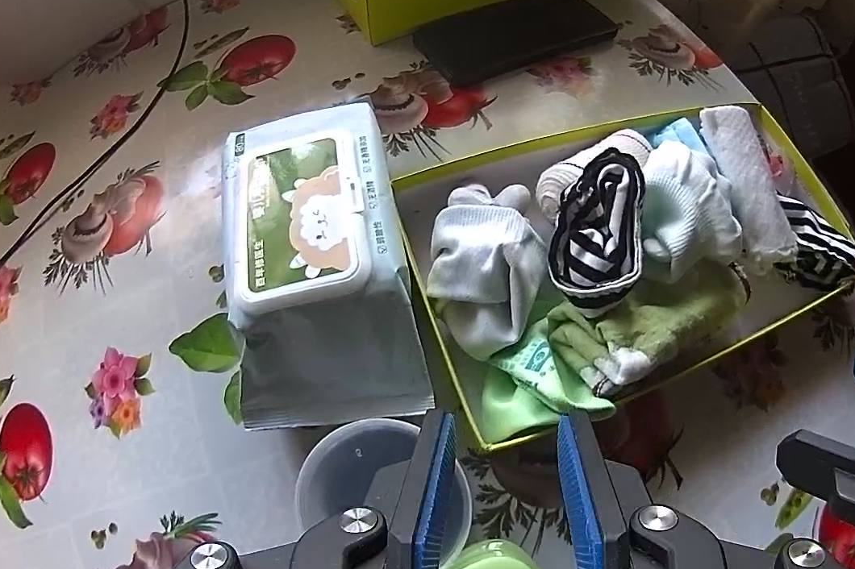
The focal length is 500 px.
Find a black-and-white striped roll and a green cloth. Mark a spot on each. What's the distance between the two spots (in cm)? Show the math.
Black-and-white striped roll: pixel (598, 234), depth ≈ 22.2 cm
Green cloth: pixel (643, 327), depth ≈ 22.1 cm
Difference across the image ≈ 4.7 cm
Depth difference = 22.2 − 22.1 = 0.1 cm
Straight-line distance = √(difference across the image² + depth difference²) = √(4.7² + 0.1²) = 4.7 cm
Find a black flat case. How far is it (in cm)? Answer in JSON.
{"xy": [514, 33], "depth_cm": 36.0}
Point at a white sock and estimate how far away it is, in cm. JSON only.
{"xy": [683, 210], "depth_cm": 23.0}
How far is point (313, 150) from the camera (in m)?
0.230
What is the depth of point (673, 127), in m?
0.299
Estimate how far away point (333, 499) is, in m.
0.177
